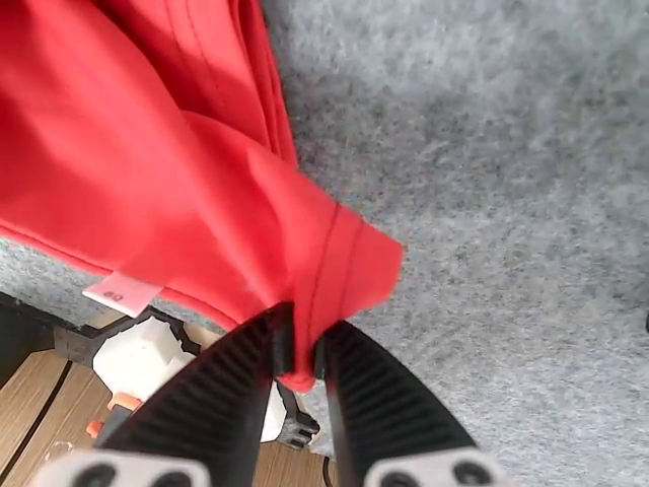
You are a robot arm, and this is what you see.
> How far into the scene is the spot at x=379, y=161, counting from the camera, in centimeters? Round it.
15 centimeters
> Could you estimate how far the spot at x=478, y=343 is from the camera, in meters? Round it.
0.20 meters
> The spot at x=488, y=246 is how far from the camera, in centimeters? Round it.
16 centimeters
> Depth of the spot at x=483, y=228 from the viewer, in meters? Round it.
0.16 meters
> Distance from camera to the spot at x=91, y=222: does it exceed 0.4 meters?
Nope
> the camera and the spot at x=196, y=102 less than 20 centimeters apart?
Yep
